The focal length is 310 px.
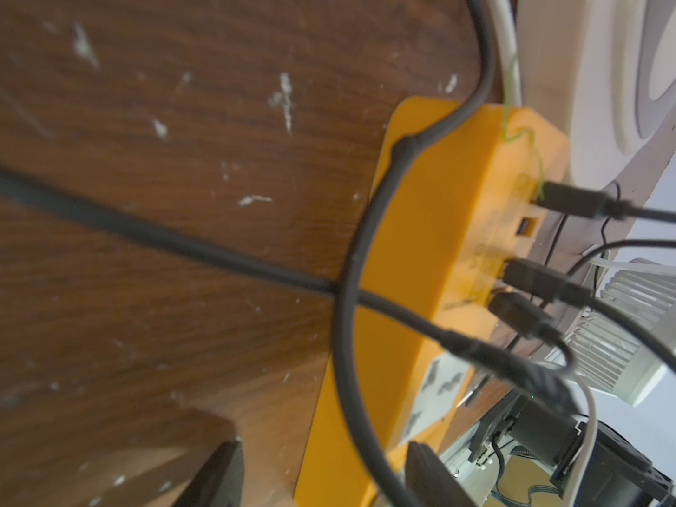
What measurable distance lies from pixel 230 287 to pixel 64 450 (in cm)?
4.6

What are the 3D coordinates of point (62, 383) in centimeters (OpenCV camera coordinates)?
(-5.5, 2.4, 5.8)

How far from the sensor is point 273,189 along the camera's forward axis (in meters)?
0.074

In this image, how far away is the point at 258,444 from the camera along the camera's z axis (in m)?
0.106

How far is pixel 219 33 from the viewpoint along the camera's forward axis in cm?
5.6

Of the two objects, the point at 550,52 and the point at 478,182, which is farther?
the point at 550,52

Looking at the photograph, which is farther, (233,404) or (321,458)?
(321,458)

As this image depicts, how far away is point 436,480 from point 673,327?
0.321 metres

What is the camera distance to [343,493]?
11.5cm

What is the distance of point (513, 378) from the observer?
2.88 inches

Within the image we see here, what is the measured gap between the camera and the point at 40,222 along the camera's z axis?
0.161 ft

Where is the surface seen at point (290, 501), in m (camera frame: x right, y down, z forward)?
(-0.021, 0.102, 0.132)

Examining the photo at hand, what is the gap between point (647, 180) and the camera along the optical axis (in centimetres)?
38.5

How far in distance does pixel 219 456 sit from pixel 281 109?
0.269 ft

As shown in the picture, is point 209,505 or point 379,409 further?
point 379,409

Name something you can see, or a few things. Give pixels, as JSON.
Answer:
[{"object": "power strip", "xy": [431, 238]}]

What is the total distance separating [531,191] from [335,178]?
0.192ft

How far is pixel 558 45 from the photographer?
10.9 cm
